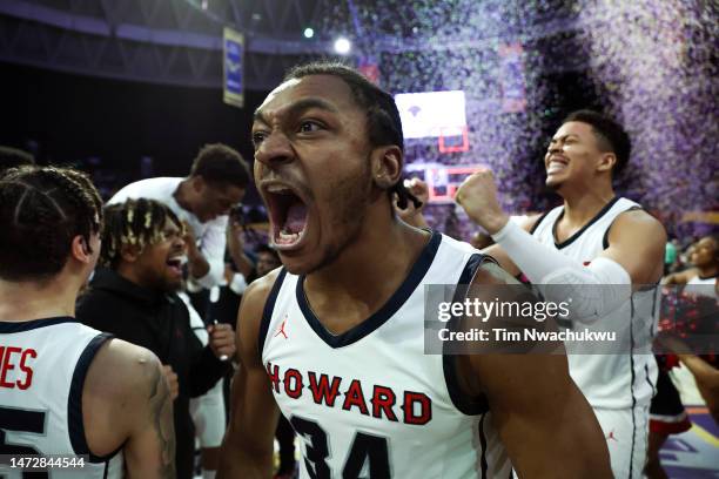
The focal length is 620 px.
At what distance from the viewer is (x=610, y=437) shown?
7.77ft

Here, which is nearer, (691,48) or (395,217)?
(395,217)

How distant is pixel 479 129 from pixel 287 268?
13.2 metres

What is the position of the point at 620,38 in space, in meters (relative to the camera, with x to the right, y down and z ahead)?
(6.06, -4.67, 14.34)

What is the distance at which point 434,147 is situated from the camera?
1283 cm

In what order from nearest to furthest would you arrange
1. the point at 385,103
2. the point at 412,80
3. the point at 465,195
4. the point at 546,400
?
the point at 546,400, the point at 385,103, the point at 465,195, the point at 412,80

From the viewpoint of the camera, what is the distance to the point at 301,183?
1353mm

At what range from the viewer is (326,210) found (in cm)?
138

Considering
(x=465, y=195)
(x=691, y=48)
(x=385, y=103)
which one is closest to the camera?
(x=385, y=103)

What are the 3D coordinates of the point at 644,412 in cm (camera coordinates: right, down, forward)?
(114, 69, 247)

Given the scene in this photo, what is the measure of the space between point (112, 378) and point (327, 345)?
20.8 inches

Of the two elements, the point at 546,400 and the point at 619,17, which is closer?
the point at 546,400

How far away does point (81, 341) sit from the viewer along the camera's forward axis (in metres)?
1.52

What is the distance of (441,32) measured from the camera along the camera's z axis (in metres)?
16.0

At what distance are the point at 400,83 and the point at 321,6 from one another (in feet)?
23.8

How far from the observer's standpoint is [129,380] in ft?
4.94

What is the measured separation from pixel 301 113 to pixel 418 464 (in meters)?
0.82

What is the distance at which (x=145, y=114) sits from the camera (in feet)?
66.8

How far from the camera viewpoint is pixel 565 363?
1316mm

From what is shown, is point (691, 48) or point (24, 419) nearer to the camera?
point (24, 419)

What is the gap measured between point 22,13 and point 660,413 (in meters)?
17.4

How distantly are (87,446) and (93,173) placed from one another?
19185 mm

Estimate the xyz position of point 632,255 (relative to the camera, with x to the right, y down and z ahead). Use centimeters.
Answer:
(104, 6, 237)
